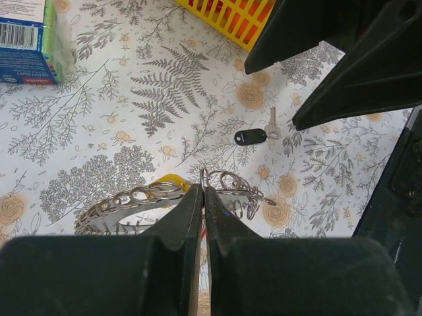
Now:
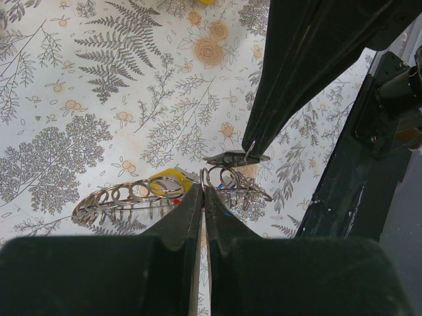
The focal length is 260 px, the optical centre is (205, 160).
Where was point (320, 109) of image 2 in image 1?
[356, 159]
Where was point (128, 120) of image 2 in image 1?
[171, 155]
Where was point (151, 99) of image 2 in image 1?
[194, 137]
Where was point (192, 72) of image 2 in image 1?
[234, 114]
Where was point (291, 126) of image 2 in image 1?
[326, 173]
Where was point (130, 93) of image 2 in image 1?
[175, 129]
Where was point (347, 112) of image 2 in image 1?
[384, 164]
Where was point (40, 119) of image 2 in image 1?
[92, 147]
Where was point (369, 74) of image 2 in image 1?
[406, 127]
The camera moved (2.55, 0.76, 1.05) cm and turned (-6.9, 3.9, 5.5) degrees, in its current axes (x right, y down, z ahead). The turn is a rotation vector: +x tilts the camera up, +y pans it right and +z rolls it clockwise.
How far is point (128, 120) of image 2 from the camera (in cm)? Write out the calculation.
In image 1: (171, 155)
Lens distortion: small
Without the rotation = (171, 155) rotated by (6.9, -3.9, -5.5) degrees = (151, 127)
Parallax in x = 151 - 128 = 23 px
Pixels from centre = 151 - 205 = -54 px
Depth = (focal length · move right - pixels from centre · move ahead) / parallax = (260 · 2.55 - (-54) · 1.05) / 23 = (663 - (-56.7)) / 23 = 719.7 / 23 = 31.3 cm
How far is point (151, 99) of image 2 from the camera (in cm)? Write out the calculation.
In image 1: (194, 137)
Lens distortion: small
Without the rotation = (194, 137) rotated by (6.9, -3.9, -5.5) degrees = (172, 107)
Parallax in x = 172 - 151 = 21 px
Pixels from centre = 172 - 205 = -33 px
Depth = (focal length · move right - pixels from centre · move ahead) / parallax = (260 · 2.55 - (-33) · 1.05) / 21 = (663 - (-34.65)) / 21 = 697.65 / 21 = 33.2 cm
